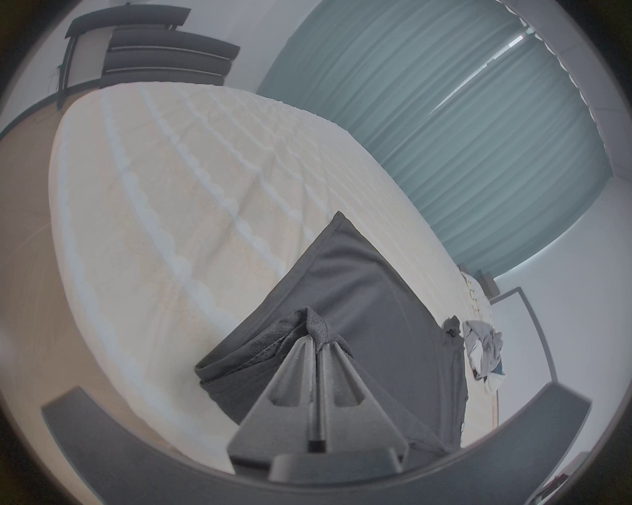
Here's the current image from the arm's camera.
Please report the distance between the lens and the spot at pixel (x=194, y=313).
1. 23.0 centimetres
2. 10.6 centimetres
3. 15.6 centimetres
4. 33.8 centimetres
2. 10.6 centimetres
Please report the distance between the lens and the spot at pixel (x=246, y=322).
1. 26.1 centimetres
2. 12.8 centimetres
2. 12.8 centimetres
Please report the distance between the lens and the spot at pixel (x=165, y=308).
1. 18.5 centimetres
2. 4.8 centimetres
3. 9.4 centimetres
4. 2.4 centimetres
3. 9.4 centimetres
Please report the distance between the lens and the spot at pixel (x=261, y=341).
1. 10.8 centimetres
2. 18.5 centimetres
1. 10.8 centimetres
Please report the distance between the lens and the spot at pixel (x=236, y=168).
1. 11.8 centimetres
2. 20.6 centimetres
2. 20.6 centimetres
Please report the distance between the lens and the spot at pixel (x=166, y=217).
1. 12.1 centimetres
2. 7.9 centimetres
1. 12.1 centimetres
